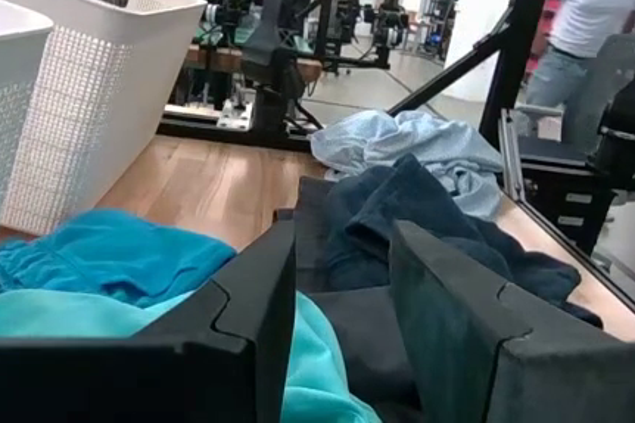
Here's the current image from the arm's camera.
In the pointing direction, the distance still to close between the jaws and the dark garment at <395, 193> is 11 inches.
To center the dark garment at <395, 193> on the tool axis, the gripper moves 3 inches to the right and 4 inches down.
